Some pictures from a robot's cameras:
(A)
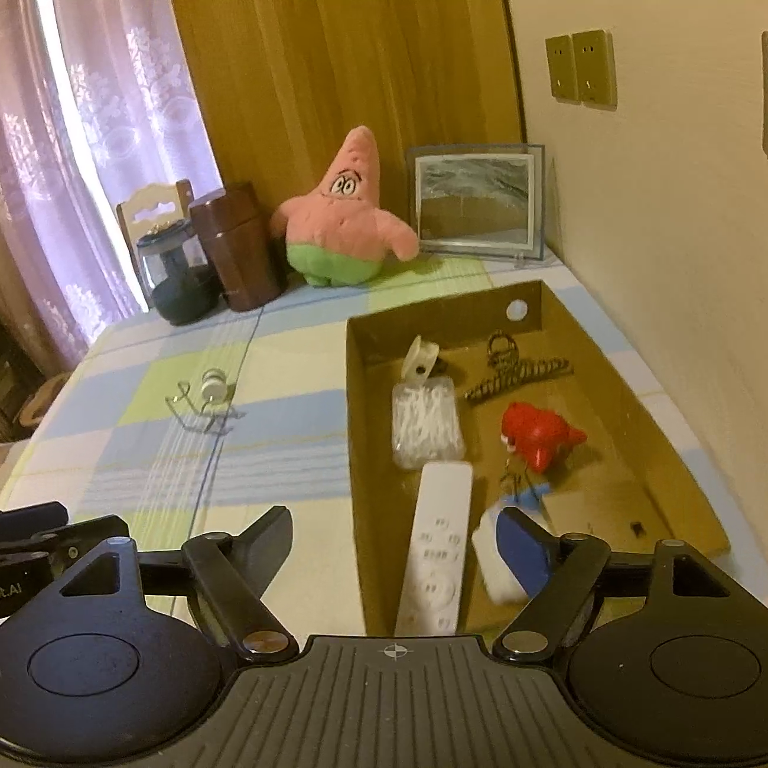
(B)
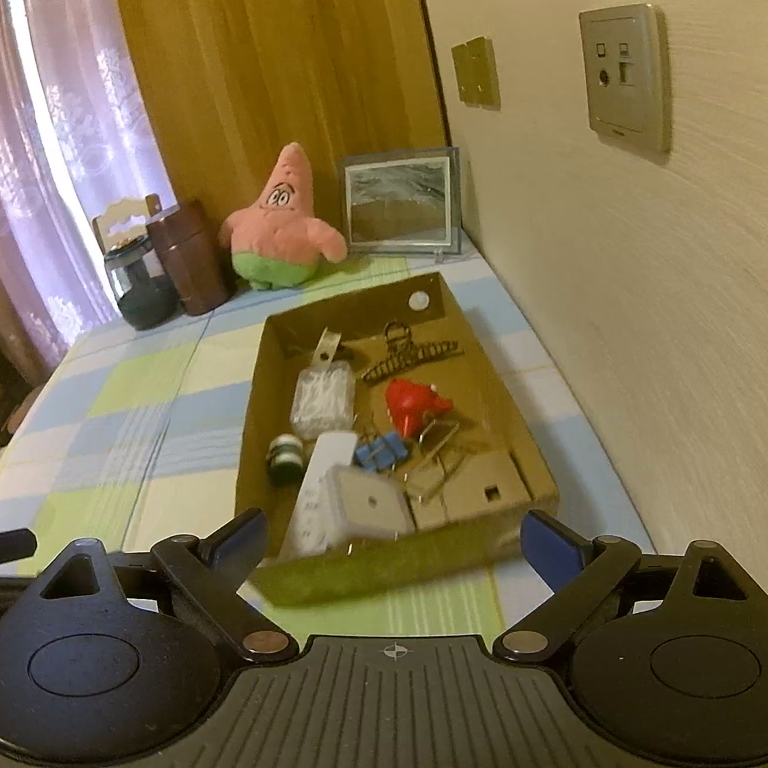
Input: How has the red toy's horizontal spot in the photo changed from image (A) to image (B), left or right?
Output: left
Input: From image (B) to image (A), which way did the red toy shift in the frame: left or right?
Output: right
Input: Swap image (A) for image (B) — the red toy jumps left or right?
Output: left
